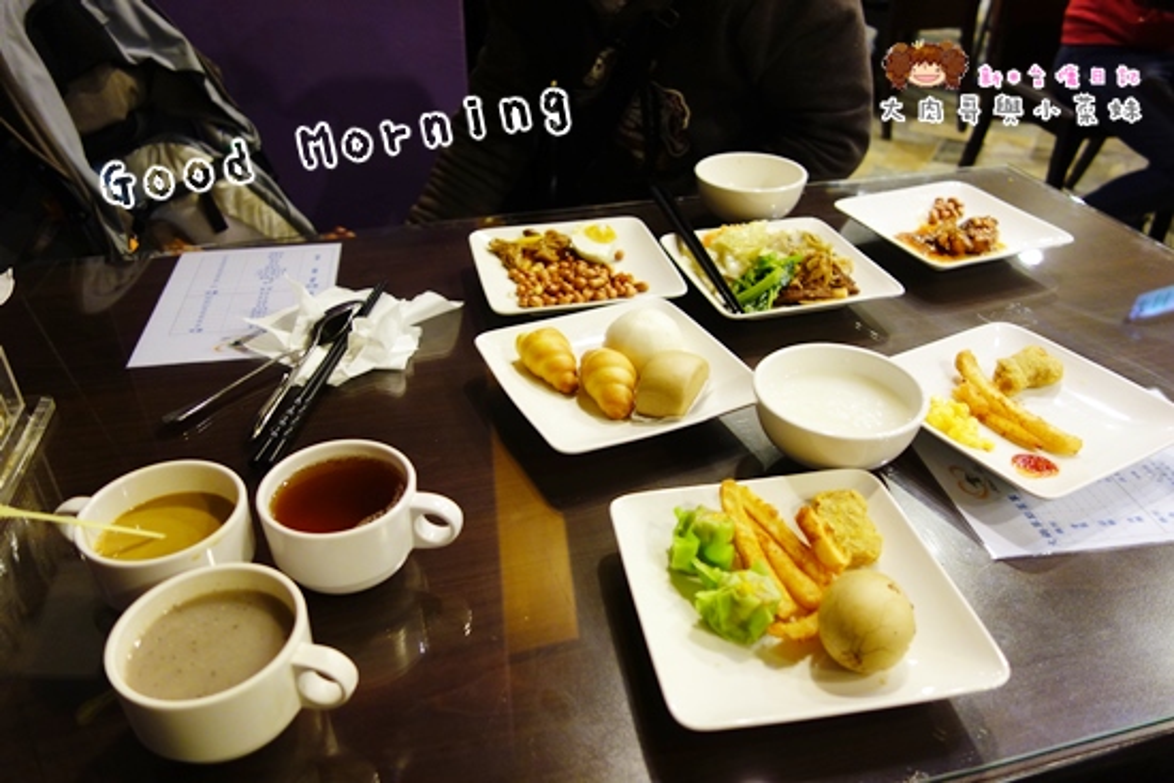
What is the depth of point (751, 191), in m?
0.915
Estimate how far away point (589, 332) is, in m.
0.662
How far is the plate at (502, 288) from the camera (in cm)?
82.0
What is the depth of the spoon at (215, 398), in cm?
68.3
